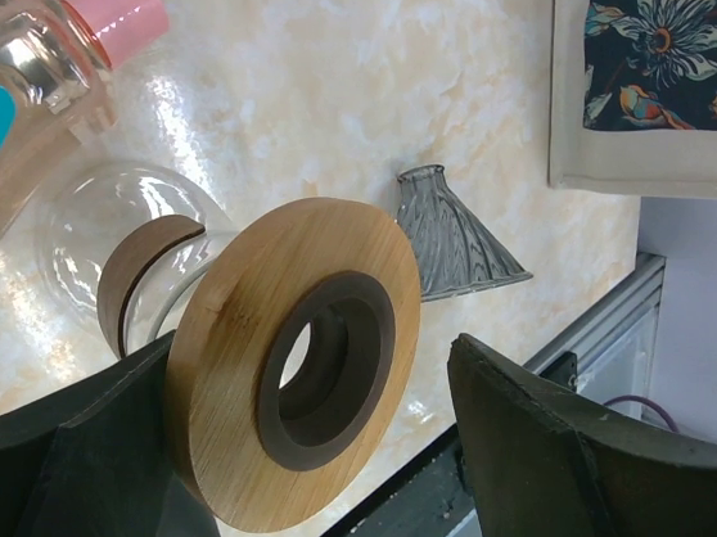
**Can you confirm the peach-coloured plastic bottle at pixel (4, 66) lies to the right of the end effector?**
No.

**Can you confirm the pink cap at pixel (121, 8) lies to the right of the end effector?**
No.

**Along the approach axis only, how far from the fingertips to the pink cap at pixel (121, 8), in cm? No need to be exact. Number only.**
12

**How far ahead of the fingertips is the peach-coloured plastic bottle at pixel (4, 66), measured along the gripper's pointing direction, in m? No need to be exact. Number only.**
0.08

